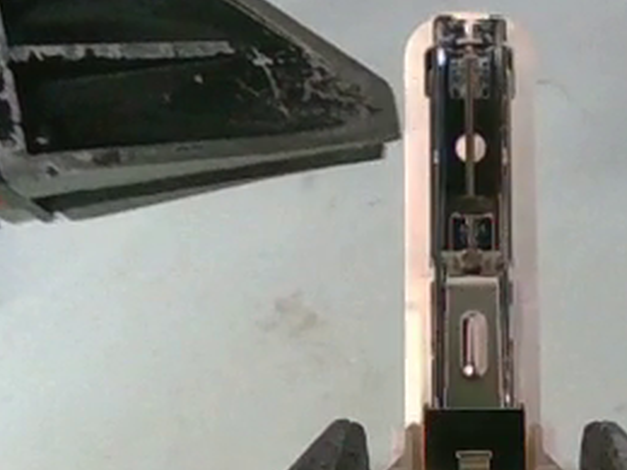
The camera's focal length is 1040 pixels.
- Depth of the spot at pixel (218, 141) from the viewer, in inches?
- around 8.8 in
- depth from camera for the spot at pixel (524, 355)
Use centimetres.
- around 12.7 cm
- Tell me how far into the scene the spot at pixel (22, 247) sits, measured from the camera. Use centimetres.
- around 45.2 cm
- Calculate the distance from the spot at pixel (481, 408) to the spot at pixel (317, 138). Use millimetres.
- around 115 mm
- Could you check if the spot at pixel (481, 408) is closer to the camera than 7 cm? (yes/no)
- no
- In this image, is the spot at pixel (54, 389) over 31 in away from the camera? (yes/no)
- no
